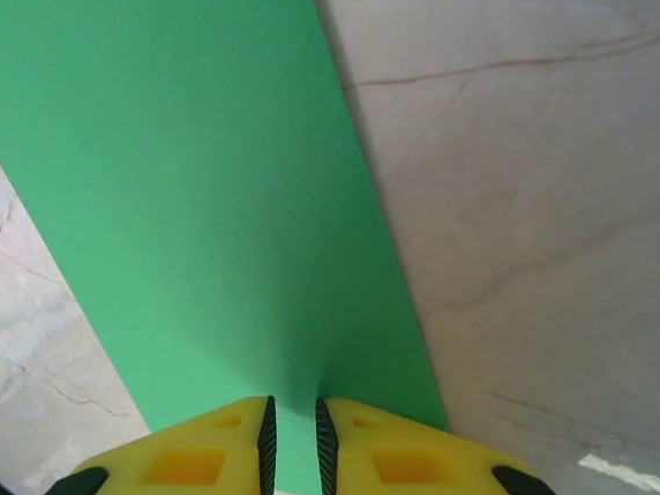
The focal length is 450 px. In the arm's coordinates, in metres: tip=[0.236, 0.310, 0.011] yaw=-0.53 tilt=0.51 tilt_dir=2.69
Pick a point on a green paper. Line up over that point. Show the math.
Green paper: at (193, 201)
Where the gripper would land: (305, 409)
Error right in the image ≈ -0.023 m
Error up in the image ≈ 0.042 m
Image right, in the arm's axes = (cos(yaw), sin(yaw)) = (cos(-0.53), sin(-0.53)) = (0.863, -0.506)
Image up, in the arm's axes = (-sin(yaw), cos(yaw)) = (0.506, 0.863)
Move = error right · image right + error up · image up = -0.023 · (0.863, -0.506) + 0.042 · (0.506, 0.863) = (0.001, 0.048) m
New position = tip + move = (0.236, 0.310) + (0.001, 0.048) = (0.237, 0.358) m
Distance to move = √(0.001² + 0.048²) = 0.048 m
Lined up before the move (within 0.02 m)? 0.048 ≥ 0.02, so no
